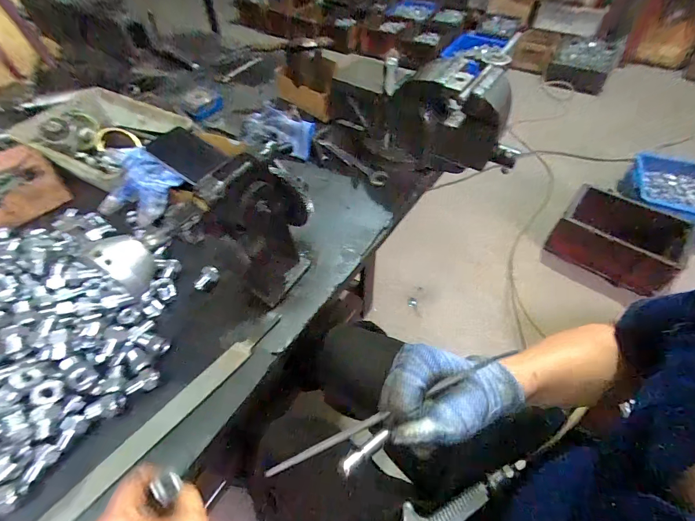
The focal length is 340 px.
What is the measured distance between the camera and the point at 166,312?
16.42 inches

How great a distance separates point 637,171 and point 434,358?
1.649 meters

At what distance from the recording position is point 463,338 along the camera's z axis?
1.105 meters

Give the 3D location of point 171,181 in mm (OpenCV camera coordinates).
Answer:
(-258, -116, 499)

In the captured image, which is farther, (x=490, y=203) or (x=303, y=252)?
(x=490, y=203)

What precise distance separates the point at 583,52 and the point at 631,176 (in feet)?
4.052

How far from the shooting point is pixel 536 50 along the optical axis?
197.2cm

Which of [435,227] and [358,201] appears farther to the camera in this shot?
[435,227]

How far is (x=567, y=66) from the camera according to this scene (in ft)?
6.699

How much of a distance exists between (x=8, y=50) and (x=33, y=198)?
122.1 centimetres

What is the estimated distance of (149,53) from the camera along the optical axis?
79.7cm

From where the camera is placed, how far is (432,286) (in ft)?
3.811

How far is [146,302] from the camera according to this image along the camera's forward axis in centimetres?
40.5

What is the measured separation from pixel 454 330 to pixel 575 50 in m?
2.071

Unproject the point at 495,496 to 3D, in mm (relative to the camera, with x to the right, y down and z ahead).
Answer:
(158, 252, 363)

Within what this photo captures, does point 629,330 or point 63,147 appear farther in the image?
point 63,147

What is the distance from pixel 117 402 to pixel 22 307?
0.488 ft

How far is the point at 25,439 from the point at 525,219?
59.62 inches

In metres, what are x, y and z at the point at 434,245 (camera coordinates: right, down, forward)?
(0.336, -0.059, 1.308)

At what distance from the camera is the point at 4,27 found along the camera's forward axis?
1.180 meters

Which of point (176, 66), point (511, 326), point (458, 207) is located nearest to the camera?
point (176, 66)

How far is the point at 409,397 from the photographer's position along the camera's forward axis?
237 millimetres

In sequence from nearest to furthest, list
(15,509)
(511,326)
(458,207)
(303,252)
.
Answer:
(15,509) < (303,252) < (511,326) < (458,207)
